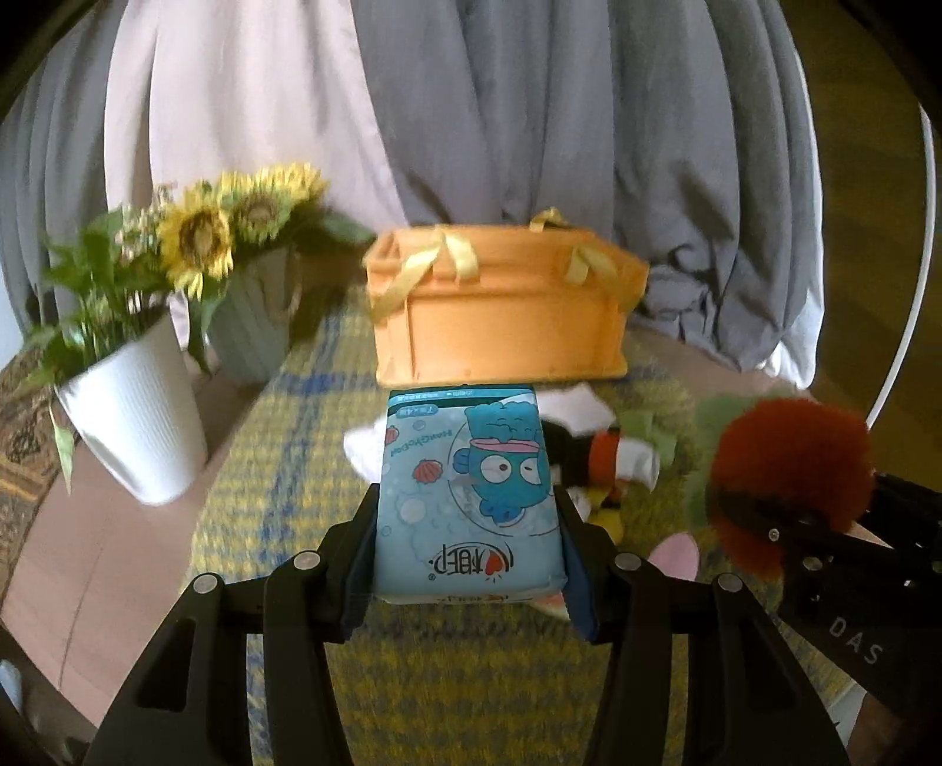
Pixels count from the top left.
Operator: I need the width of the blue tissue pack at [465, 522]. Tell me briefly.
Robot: Probably around 50mm.
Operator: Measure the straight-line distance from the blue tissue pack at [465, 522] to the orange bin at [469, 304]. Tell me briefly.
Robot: About 276mm, straight-line.
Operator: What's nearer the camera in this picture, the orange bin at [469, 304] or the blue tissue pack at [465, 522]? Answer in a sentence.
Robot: It looks like the blue tissue pack is nearer.
